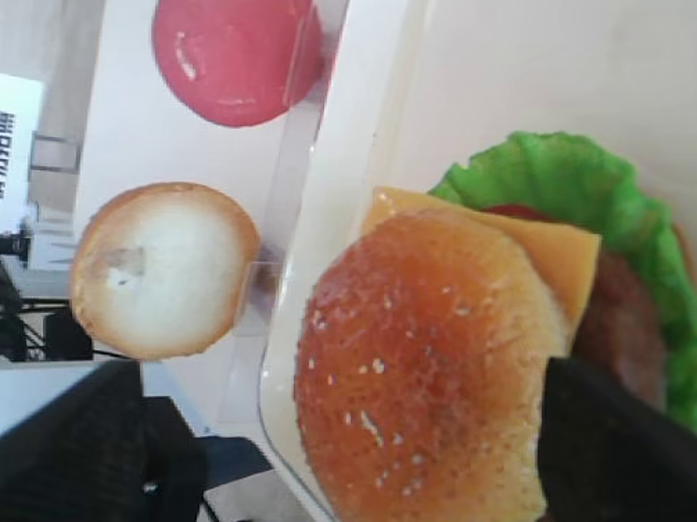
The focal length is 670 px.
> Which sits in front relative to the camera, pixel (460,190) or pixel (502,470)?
Pixel (502,470).
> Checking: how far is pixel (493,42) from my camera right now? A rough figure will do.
0.24 meters.
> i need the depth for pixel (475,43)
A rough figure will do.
0.25 meters.
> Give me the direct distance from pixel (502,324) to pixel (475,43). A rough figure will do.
0.15 meters.
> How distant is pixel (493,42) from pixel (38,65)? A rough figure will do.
4.39 meters.
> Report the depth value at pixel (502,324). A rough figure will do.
0.14 meters.
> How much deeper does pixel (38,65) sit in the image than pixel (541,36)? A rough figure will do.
3.83 meters.
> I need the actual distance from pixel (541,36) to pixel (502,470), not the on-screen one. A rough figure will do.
0.15 meters.
